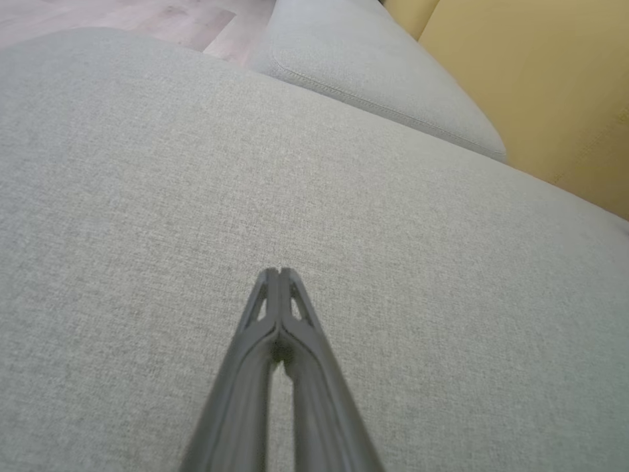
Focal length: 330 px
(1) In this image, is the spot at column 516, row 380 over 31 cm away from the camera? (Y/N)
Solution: N
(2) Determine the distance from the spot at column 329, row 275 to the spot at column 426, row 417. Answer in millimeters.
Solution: 90 mm
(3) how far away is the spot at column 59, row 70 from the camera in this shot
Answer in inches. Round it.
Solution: 10 in
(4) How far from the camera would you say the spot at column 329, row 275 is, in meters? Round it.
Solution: 0.20 m
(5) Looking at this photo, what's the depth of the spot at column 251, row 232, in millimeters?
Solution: 195 mm
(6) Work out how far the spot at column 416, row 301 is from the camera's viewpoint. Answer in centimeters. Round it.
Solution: 21 cm
